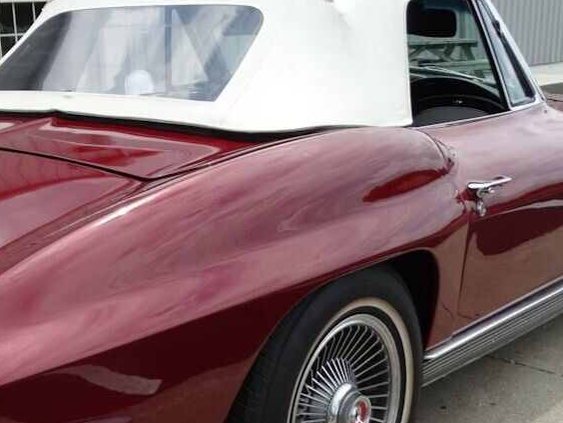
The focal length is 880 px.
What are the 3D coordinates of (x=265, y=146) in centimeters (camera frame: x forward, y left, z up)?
(226, 5, 16)

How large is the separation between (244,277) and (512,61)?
1881 mm

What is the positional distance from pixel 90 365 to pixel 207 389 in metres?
0.33

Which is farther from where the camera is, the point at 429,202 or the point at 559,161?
the point at 559,161

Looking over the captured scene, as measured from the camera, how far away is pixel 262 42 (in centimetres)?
261

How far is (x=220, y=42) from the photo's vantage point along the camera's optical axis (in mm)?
2689

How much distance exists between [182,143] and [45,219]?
22.4 inches

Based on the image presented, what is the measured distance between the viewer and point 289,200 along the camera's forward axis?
2059mm

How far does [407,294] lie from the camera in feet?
7.92

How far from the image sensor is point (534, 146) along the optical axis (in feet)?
10.2

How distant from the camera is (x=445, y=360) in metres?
2.70

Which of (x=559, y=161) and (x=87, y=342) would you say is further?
(x=559, y=161)

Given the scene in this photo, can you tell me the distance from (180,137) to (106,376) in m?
0.92

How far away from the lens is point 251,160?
2116 mm

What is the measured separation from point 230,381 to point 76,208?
1.65 feet

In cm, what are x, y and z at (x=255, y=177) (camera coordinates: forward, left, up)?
(205, 6, 8)

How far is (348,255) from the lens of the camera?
2.12 meters

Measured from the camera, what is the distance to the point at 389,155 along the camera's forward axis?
2390 mm

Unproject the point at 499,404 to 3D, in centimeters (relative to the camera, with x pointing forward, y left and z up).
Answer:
(334, -79, -71)

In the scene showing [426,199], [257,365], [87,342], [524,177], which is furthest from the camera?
[524,177]

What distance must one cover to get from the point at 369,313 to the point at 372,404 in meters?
0.31

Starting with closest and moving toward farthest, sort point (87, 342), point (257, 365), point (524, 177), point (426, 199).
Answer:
point (87, 342) < point (257, 365) < point (426, 199) < point (524, 177)
